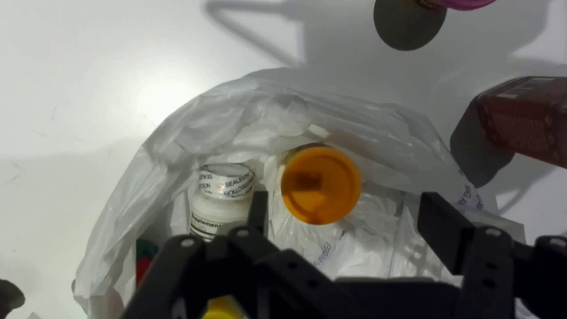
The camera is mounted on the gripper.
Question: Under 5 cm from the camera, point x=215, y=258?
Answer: no

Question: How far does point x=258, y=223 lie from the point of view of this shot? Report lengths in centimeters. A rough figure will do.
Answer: 13

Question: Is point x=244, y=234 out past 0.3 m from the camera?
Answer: no

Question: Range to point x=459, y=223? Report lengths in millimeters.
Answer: 128

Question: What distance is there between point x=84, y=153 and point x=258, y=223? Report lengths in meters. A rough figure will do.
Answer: 0.18

